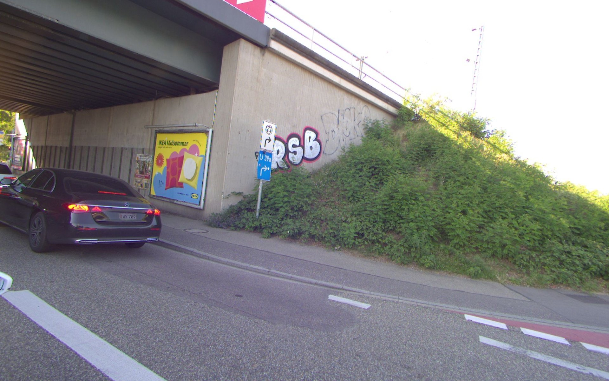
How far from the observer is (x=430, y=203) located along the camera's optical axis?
8712mm

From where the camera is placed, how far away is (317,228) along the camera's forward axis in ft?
30.7

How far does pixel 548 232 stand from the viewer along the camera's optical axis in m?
8.57

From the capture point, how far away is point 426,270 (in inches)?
296

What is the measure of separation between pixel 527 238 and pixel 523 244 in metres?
0.27

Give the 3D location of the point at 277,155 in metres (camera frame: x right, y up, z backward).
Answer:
(-1.08, 1.59, -11.98)

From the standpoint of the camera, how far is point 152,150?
44.1 feet

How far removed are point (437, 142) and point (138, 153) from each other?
43.1 ft

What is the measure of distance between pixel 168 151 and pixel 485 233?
1137 centimetres

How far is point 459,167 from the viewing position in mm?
10903

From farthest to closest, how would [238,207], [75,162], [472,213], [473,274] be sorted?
1. [75,162]
2. [238,207]
3. [472,213]
4. [473,274]

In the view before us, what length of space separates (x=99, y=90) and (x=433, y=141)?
15.6 metres

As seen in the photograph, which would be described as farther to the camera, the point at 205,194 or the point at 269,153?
the point at 269,153

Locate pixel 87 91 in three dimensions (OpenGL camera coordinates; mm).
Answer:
(-10899, 5172, -15641)

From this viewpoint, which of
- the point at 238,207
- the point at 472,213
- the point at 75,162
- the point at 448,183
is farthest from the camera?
the point at 75,162

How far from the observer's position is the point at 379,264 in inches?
299

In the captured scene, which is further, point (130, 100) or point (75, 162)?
point (75, 162)

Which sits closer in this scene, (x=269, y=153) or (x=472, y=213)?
(x=472, y=213)

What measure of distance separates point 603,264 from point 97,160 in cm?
2120

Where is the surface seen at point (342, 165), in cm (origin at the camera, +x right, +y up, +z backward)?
(146, 128, -1251)

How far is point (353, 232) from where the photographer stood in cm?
844

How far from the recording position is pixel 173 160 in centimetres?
1221

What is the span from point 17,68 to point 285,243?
13.9 m
